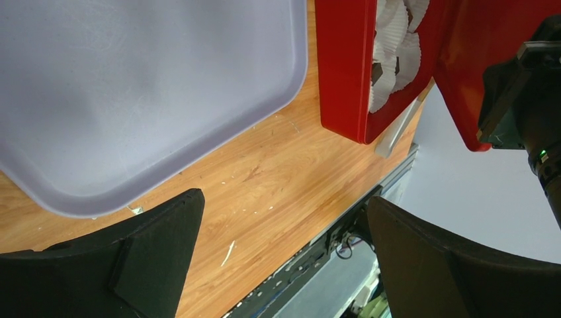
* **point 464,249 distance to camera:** 0.077 metres
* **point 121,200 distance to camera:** 0.187 metres
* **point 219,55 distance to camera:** 0.205 metres
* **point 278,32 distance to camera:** 0.236 metres
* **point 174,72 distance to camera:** 0.186 metres
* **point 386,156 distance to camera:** 0.525 metres
